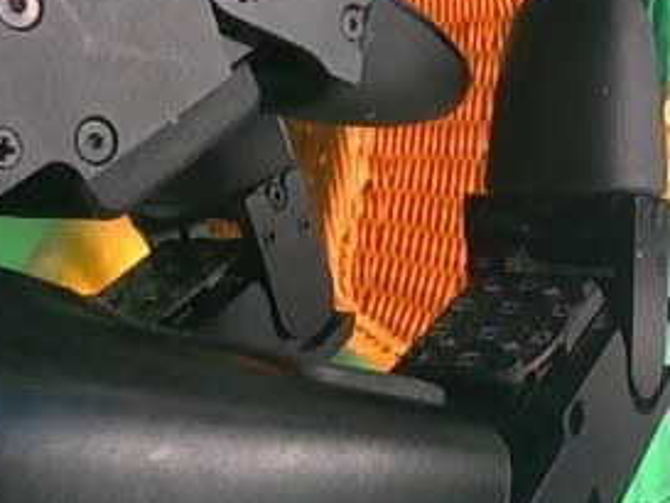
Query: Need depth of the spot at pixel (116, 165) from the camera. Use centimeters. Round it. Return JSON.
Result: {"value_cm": 11}
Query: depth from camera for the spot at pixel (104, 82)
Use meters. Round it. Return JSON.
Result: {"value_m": 0.10}
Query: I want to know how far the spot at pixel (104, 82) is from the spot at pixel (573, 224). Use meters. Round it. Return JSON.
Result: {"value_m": 0.07}
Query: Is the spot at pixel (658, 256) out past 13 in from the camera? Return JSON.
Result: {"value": false}
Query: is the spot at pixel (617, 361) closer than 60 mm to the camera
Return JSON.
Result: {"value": false}
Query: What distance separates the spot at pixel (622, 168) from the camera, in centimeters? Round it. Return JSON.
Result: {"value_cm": 14}
